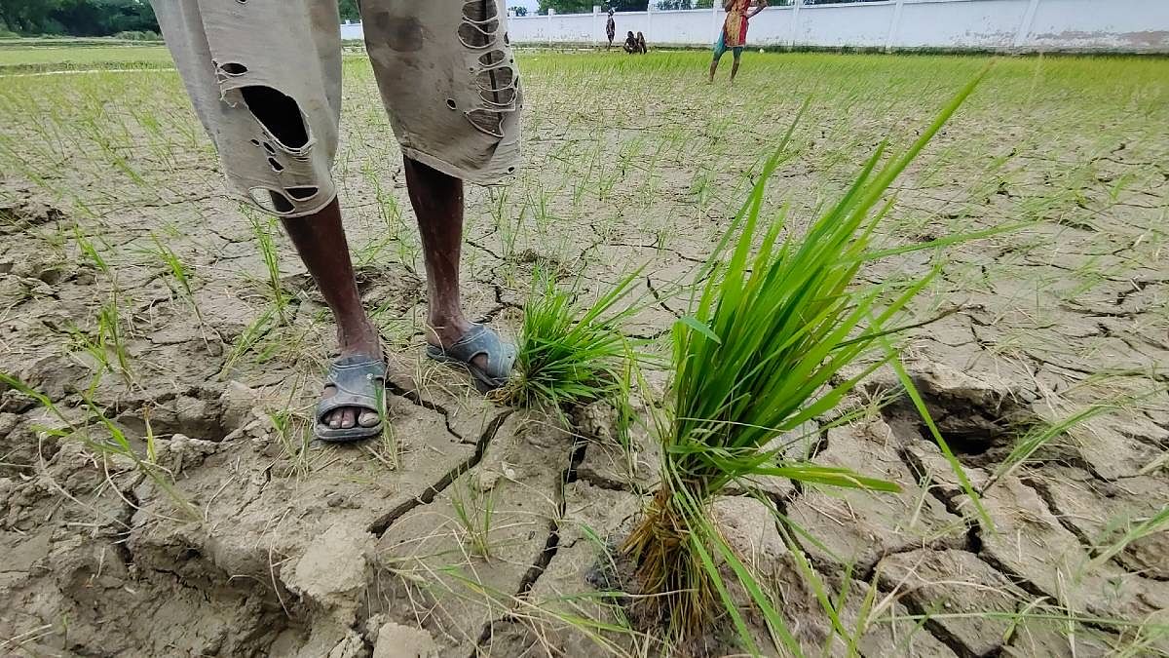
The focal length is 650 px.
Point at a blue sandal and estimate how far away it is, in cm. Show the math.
Position in the image: (475, 350)
Opposite edges: (427, 347), (513, 366)
Apparent size = √((513 − 427)² + (366 − 347)²) = 88 px
Physical size ≈ 12.0 cm
Depth = focal length × physical size ÷ apparent size = 650 × 12.0 ÷ 88 = 88.6 cm
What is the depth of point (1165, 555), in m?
0.651
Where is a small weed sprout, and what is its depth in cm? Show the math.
Position in the image: (269, 260)
Opposite edges: (250, 209), (285, 324)
Apparent size = √((285 − 250)² + (324 − 209)²) = 120 px
Physical size ≈ 18.4 cm
Depth = focal length × physical size ÷ apparent size = 650 × 18.4 ÷ 120 = 99.7 cm
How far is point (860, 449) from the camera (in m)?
0.786
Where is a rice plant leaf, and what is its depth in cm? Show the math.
Position in the image: (829, 477)
Opposite edges: (749, 471), (900, 486)
Apparent size = √((900 − 749)² + (486 − 471)²) = 152 px
Physical size ≈ 11.0 cm
Depth = focal length × physical size ÷ apparent size = 650 × 11.0 ÷ 152 = 47.0 cm
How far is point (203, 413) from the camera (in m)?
0.819
